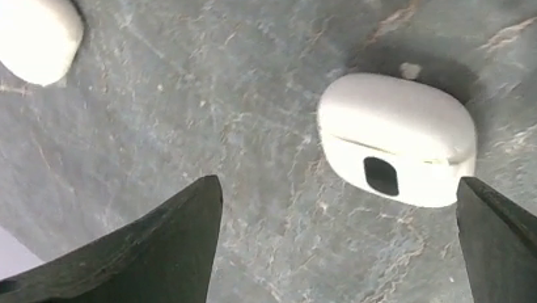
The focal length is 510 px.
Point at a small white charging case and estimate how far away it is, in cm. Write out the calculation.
Pixel: (398, 139)
Edge pixels: (318, 117), (475, 160)
Size in pixels = sqrt((475 - 318)^2 + (160 - 117)^2) = 163 px
Real size: about 5.2 cm
Depth = focal length * real size / size in pixels = 510 * 5.2 / 163 = 16.3 cm
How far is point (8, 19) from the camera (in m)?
0.230
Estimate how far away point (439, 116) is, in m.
0.154
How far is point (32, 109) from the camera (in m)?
0.343
